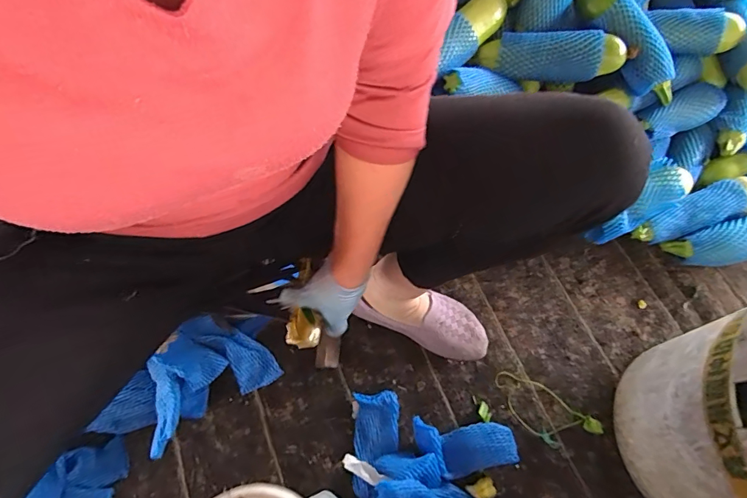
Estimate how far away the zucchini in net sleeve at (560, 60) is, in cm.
72.1
